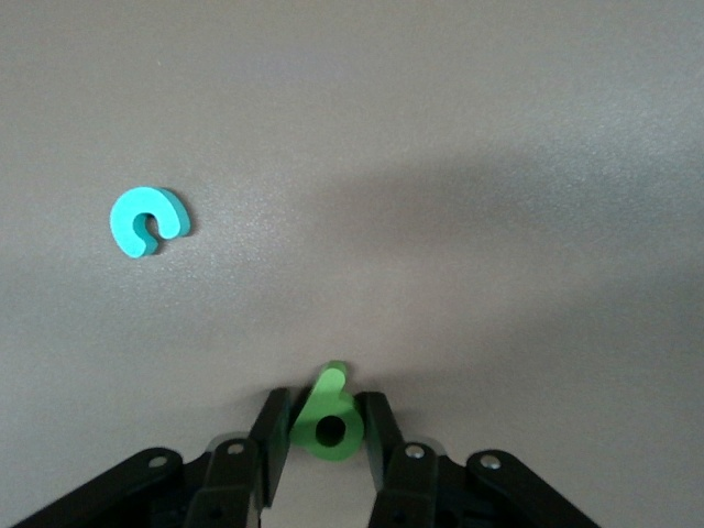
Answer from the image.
**Depth of the spot at x=625, y=133 from the viewer? Use millimetres.**
141 mm

**Looking at this photo, what's the depth of the teal curved letter seen at x=129, y=213? Use millimetres.**
146 mm

**How far are the spot at x=528, y=161 and the teal curved letter seen at x=129, y=213 from each other? Use millimetres.**
137 mm

